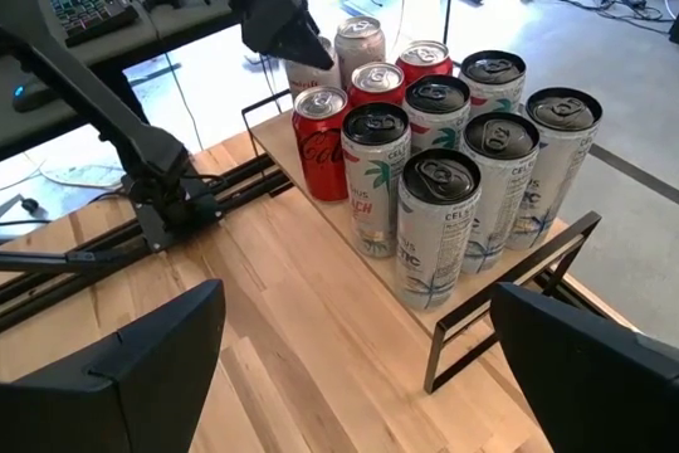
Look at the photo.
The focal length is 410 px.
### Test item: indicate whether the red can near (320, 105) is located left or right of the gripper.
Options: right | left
left

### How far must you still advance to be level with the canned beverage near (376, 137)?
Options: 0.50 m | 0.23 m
0.23 m

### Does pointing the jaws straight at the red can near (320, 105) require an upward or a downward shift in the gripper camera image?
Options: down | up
up

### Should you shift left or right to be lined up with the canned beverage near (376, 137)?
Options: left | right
right

